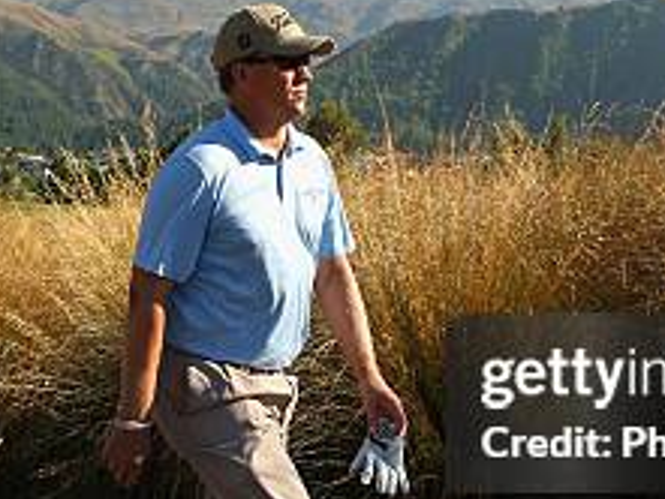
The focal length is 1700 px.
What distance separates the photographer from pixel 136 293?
169 inches

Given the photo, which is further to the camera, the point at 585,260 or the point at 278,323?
the point at 585,260

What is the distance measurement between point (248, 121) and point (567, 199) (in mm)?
2614

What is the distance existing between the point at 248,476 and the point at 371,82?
4806 mm

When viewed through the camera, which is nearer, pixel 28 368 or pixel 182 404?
pixel 182 404

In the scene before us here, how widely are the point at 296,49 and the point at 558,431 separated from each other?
2.09 metres

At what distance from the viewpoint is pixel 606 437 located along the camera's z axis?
5.85m

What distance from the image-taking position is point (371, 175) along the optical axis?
25.2ft

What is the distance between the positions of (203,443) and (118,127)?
4.84 metres

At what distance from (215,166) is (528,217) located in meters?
2.52

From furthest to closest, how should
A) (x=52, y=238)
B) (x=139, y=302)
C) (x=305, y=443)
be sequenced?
(x=52, y=238), (x=305, y=443), (x=139, y=302)

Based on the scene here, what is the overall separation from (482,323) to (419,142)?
2.81 metres

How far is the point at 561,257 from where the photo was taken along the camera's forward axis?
638 cm

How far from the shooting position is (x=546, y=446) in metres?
5.73

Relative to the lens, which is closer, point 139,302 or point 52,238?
point 139,302

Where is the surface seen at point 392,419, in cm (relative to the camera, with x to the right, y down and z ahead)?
(16, 46, 464)

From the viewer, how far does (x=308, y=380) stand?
5.90m

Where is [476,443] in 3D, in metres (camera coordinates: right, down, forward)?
(0.48, 0.65, 5.73)

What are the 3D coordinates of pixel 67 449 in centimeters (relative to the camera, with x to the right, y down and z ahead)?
(-98, 74, 626)

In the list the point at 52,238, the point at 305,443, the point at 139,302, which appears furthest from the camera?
the point at 52,238

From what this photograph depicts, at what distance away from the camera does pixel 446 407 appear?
19.1 feet

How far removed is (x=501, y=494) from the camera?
18.7 feet

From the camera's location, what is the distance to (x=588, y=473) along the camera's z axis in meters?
5.72
